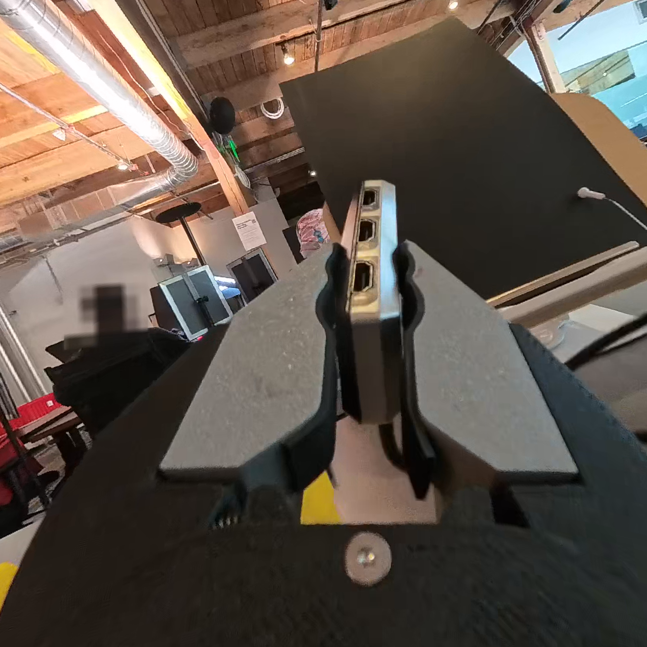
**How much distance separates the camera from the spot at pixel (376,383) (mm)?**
107 mm

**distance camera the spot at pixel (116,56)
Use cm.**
318.3 cm

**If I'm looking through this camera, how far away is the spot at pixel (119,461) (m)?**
0.073 m

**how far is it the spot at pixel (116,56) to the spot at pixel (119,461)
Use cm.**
410.5 cm

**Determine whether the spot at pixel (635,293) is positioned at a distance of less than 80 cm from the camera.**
yes

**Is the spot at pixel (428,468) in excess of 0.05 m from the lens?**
yes

